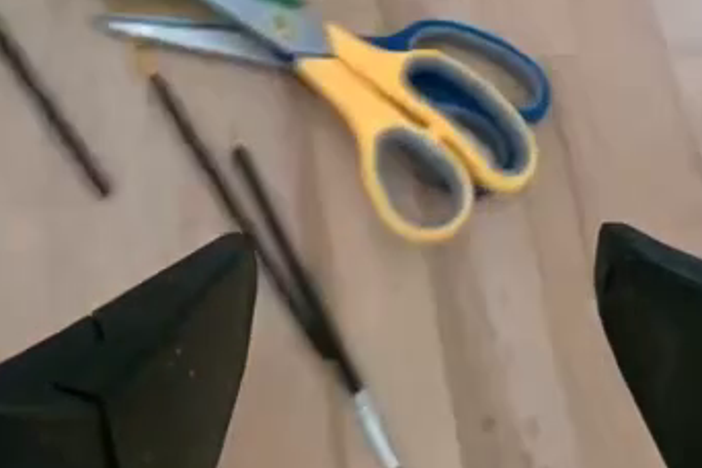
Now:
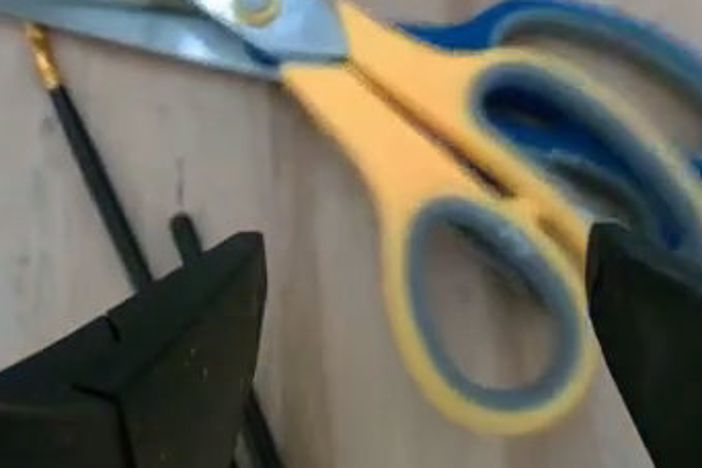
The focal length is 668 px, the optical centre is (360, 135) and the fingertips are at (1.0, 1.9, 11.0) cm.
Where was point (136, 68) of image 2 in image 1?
[200, 62]
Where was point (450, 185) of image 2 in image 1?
[394, 122]
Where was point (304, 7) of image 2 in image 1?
[305, 26]
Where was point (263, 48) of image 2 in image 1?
[284, 50]
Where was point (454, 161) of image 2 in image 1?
[396, 109]
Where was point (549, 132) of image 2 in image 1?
[446, 95]
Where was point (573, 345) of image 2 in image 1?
[460, 201]
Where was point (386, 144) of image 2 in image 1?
[358, 101]
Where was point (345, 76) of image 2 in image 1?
[333, 65]
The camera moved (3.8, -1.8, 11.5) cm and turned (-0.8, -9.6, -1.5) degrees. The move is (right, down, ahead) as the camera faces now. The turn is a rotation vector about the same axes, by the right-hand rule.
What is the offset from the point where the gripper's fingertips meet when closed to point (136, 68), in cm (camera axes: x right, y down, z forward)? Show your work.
Same point in image 1: (200, 62)
Lens distortion: small
With the camera's turn undone = (200, 62) rotated by (0.8, 9.6, 1.5) degrees = (317, 52)
Disparity in x = 317 − 136 = 181 px
Pixels from centre = 317 − 360 = -43 px
Depth = (focal length × move right − pixels from centre × move ahead) ÷ disparity = (668 × 3.8 − (-43) × 11.5) ÷ 181 = (2538.4 − (-494.5)) ÷ 181 = 3032.9 ÷ 181 = 16.8 cm
Right of the camera = (x − centre x) × depth ÷ focal length = (136 − 360) × 16.8 ÷ 668 = -5.6 cm
Down from the camera = (y − centre y) × depth ÷ focal length = (68 − 135) × 16.8 ÷ 668 = -1.7 cm
Offset = (right, down, depth) − fingertips = (-5.6, -1.7, 16.8) − (1.0, 1.9, 11.0) = (-6.6, -3.6, 5.8) cm
Is that point where the fingertips would close? no
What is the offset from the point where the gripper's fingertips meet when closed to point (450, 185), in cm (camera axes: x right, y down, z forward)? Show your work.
Same point in image 1: (394, 122)
Lens distortion: small
With the camera's turn undone = (394, 122) rotated by (0.8, 9.6, 1.5) degrees = (509, 115)
Disparity in y = 115 − 185 = -70 px
Pixels from centre = 115 − 135 = -20 px
Depth = (focal length × move down − pixels from centre × move ahead) ÷ disparity = (668 × (-1.8) − (-20) × 11.5) ÷ (-70) = (-1202.4 − (-230)) ÷ (-70) = -972.4 ÷ (-70) = 13.9 cm
Right of the camera = (x − centre x) × depth ÷ focal length = (450 − 360) × 13.9 ÷ 668 = 1.9 cm
Down from the camera = (y − centre y) × depth ÷ focal length = (185 − 135) × 13.9 ÷ 668 = 1.0 cm
Offset = (right, down, depth) − fingertips = (1.9, 1.0, 13.9) − (1.0, 1.9, 11.0) = (0.9, -0.9, 2.9) cm
Is that point where the fingertips would close? no
